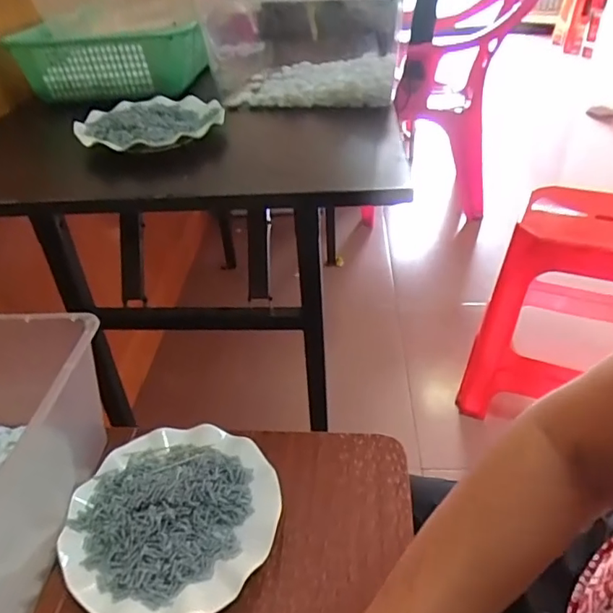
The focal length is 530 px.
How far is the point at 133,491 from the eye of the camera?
1.532 ft

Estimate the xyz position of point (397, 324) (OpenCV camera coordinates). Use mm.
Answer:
(330, 64, 1928)

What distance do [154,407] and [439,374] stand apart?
3.479 ft

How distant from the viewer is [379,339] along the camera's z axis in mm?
1962

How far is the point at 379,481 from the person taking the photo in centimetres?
51.4

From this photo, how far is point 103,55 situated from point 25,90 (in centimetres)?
18.8

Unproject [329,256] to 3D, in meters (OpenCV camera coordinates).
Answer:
(0.078, -0.170, 1.834)

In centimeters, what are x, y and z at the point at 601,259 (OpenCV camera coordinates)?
(54.2, -8.6, 98.1)

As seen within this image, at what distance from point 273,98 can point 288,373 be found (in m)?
1.14

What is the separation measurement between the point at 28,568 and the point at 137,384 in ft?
3.34

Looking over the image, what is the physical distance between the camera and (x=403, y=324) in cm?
193.0

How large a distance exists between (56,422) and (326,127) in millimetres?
498

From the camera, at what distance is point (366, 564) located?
453 mm

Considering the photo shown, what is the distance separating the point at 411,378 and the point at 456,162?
846 mm

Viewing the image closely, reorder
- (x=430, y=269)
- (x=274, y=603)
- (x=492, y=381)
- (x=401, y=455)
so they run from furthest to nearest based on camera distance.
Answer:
(x=430, y=269), (x=492, y=381), (x=401, y=455), (x=274, y=603)

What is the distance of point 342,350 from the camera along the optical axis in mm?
1984

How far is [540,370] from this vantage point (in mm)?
1149

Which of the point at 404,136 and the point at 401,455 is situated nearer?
the point at 401,455

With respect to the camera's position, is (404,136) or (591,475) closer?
(591,475)

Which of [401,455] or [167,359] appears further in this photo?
[167,359]

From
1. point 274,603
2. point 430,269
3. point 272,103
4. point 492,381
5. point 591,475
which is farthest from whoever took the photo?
point 430,269

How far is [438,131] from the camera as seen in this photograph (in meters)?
2.05

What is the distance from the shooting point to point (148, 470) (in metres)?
0.51
